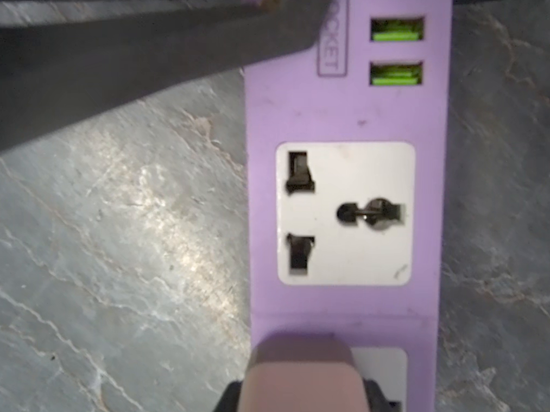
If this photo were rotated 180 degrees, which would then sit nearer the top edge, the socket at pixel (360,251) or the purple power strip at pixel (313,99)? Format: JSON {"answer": "the socket"}
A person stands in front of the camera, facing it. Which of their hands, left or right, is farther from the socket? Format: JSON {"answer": "right"}
